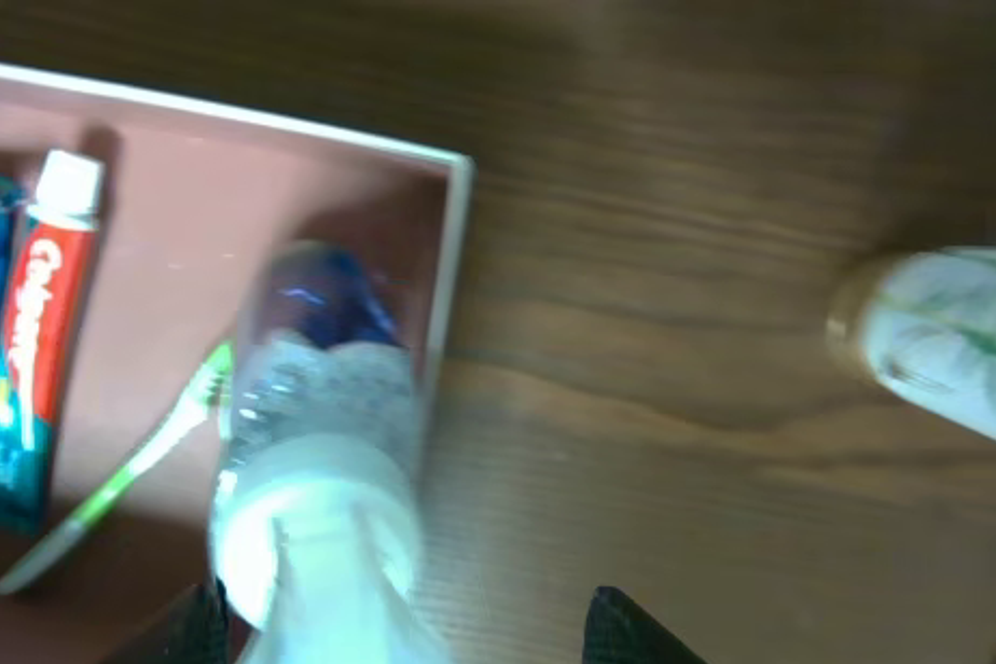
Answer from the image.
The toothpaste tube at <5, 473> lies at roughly 26.0 centimetres from the camera.
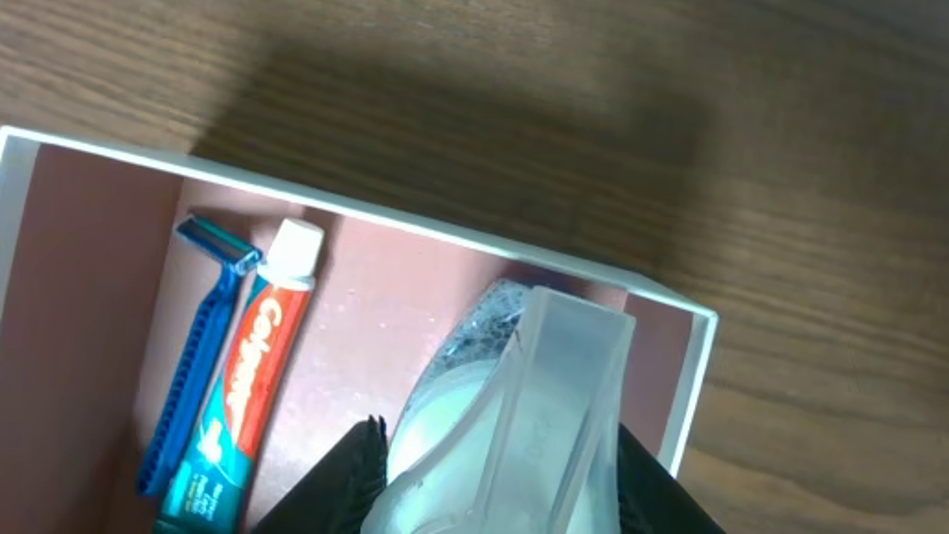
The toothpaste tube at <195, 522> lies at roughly 23.9 centimetres from the camera.
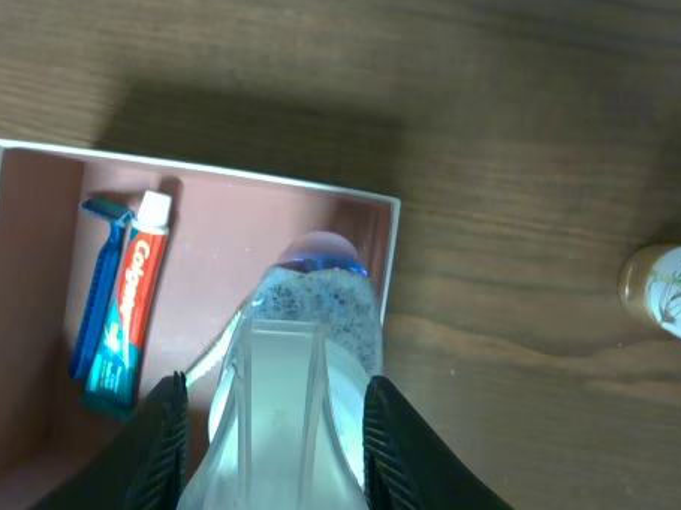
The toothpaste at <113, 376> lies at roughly 30.1 centimetres from the camera.
